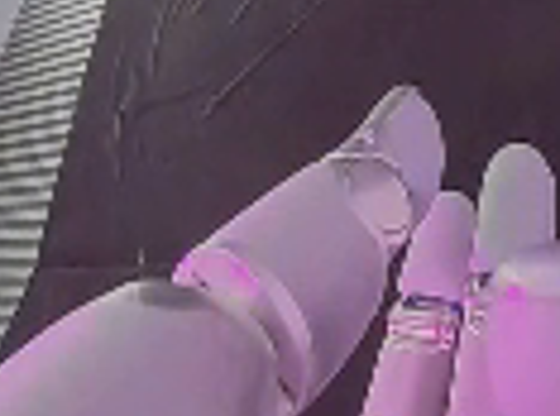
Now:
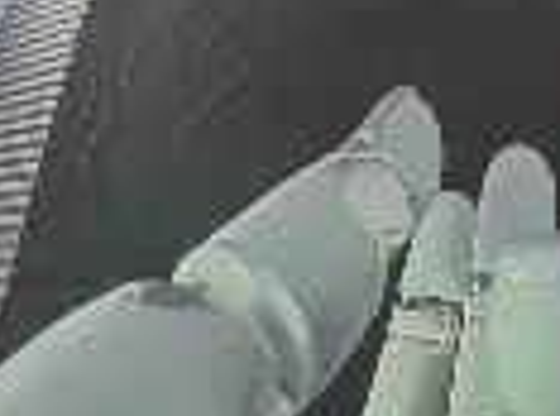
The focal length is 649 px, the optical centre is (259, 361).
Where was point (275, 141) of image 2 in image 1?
[302, 115]
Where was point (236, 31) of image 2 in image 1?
[263, 6]
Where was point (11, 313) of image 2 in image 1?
[37, 292]
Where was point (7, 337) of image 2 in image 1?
[27, 320]
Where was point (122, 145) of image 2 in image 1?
[148, 122]
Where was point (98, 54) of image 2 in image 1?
[123, 31]
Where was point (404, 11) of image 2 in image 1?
out of view
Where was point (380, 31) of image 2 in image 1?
[408, 4]
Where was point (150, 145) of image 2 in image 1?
[177, 121]
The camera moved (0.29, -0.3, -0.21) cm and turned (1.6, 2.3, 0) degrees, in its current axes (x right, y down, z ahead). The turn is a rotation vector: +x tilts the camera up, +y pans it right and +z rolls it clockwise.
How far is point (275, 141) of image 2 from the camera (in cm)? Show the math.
In image 1: (302, 115)
Lens distortion: too large to triangulate
Depth ≈ 96.3 cm
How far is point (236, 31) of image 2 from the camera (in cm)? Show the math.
In image 1: (263, 6)
Lens distortion: too large to triangulate
Depth ≈ 108.8 cm
